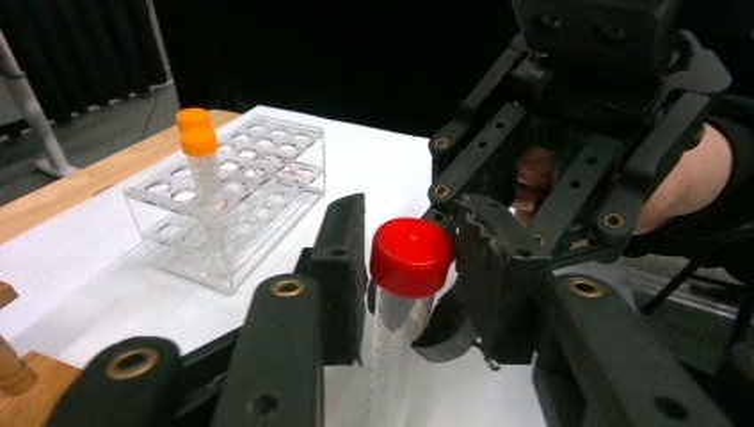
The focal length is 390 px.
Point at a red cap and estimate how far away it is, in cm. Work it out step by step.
Position in the image: (411, 246)
Endpoints: (371, 250), (448, 265)
Size in pixels = √((448 - 371)² + (265 - 250)²) = 78 px
Physical size ≈ 2.0 cm
Depth = focal length · physical size / size in pixels = 390 · 2.0 / 78 = 10.0 cm
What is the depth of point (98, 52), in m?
1.99
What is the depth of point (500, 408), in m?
0.23
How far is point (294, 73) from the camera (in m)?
1.23
